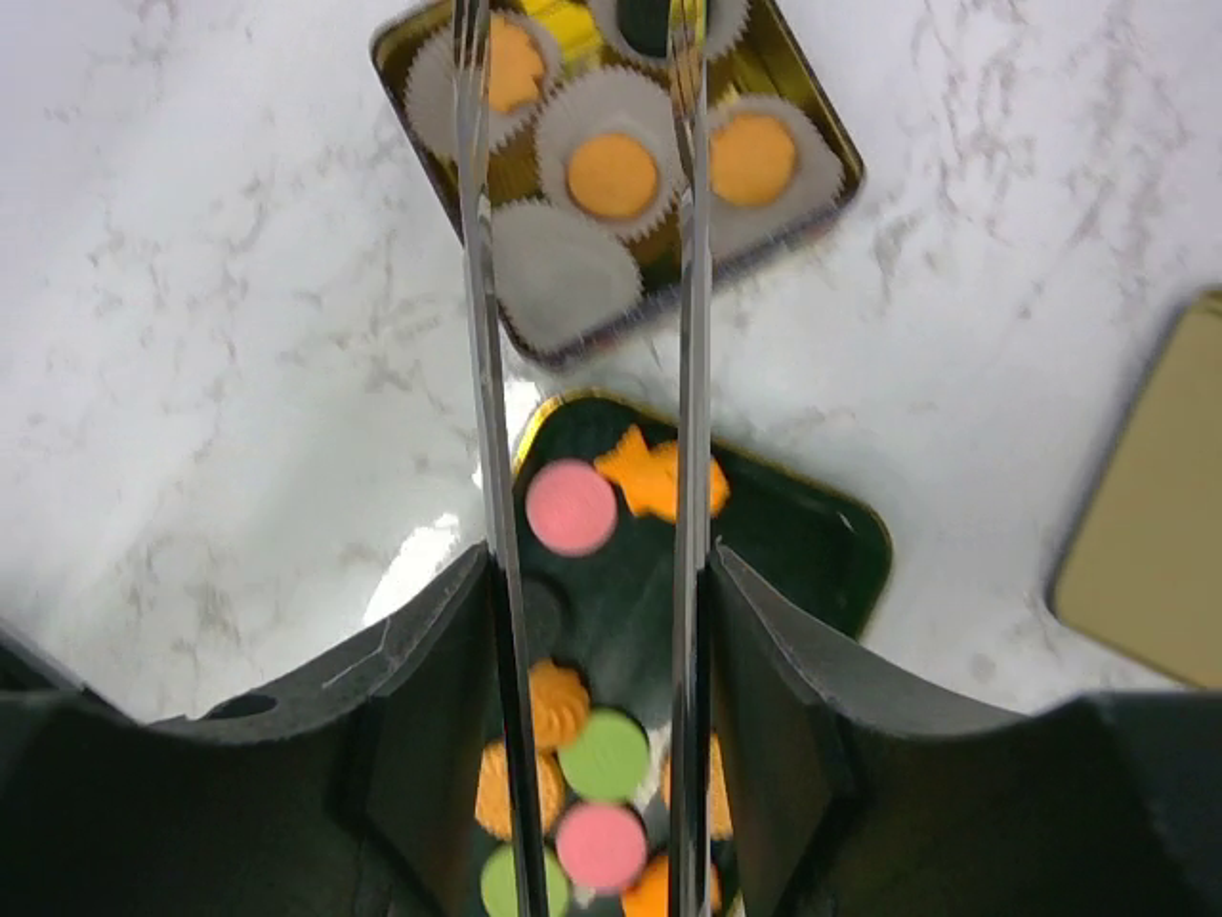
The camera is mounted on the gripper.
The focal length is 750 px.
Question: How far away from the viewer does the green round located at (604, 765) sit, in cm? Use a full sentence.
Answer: The range from the camera to the green round located at (604, 765) is 36.4 cm.

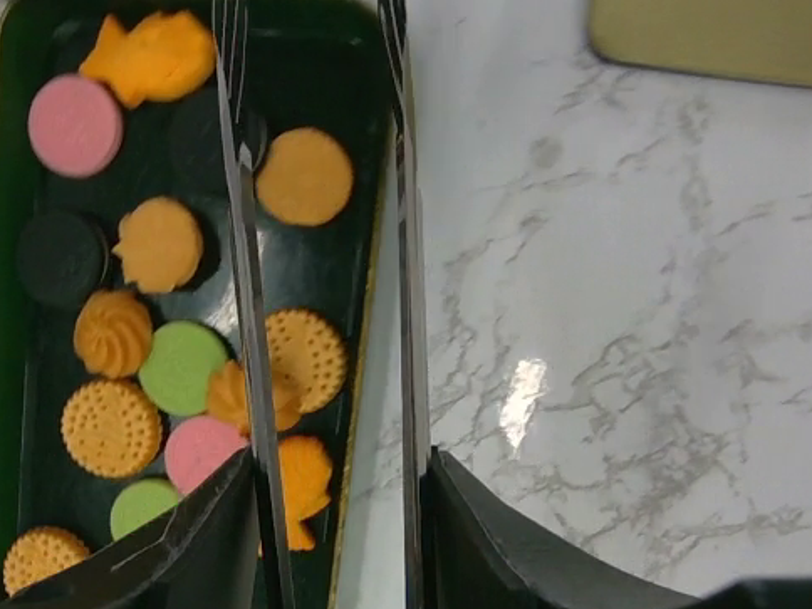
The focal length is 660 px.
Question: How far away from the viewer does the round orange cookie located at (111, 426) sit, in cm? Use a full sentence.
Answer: The range from the camera to the round orange cookie located at (111, 426) is 31.2 cm.

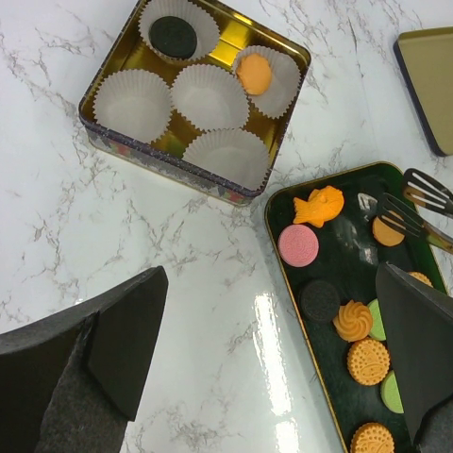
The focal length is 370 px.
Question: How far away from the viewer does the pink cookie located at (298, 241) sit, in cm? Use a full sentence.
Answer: The range from the camera to the pink cookie located at (298, 241) is 38.5 cm.

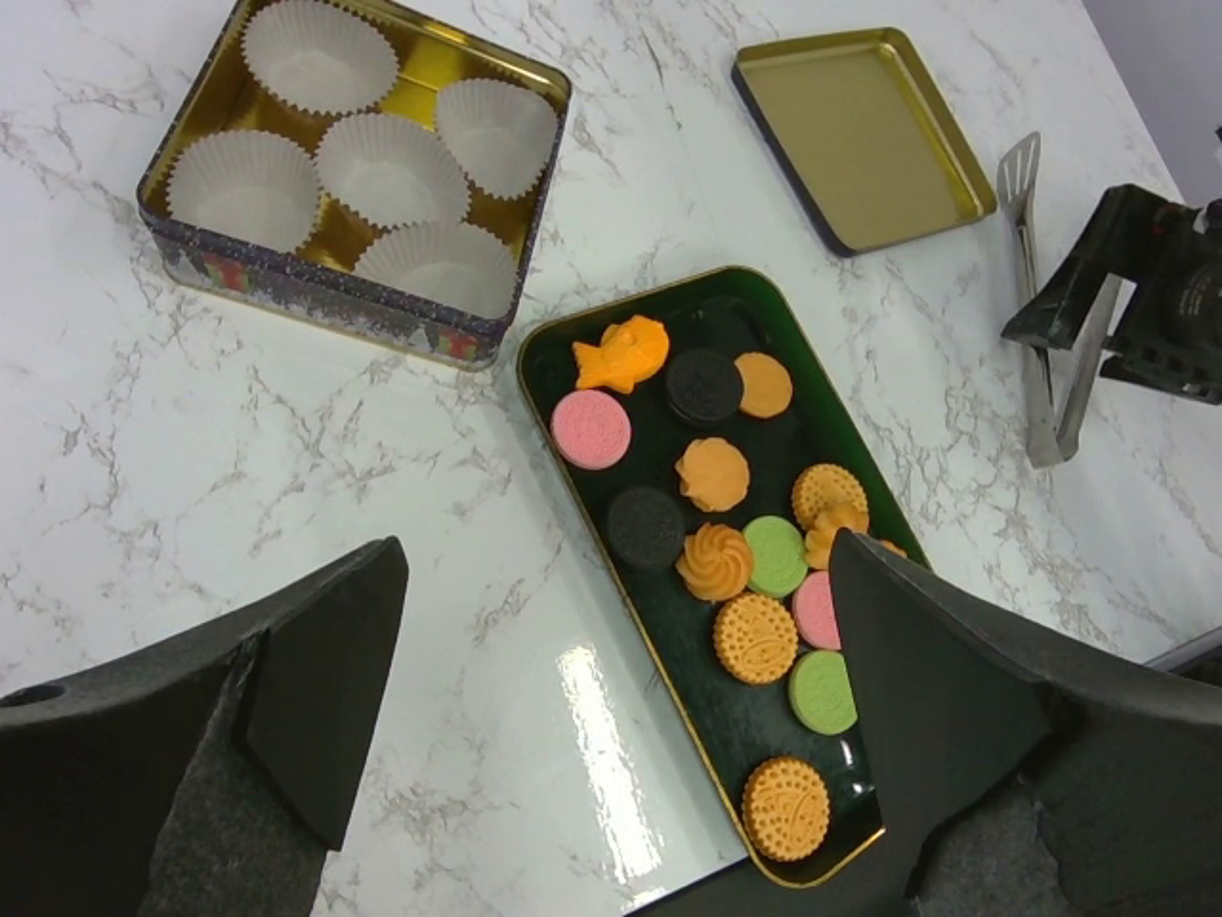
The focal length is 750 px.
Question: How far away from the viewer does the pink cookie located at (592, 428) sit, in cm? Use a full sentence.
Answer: The range from the camera to the pink cookie located at (592, 428) is 40.5 cm.

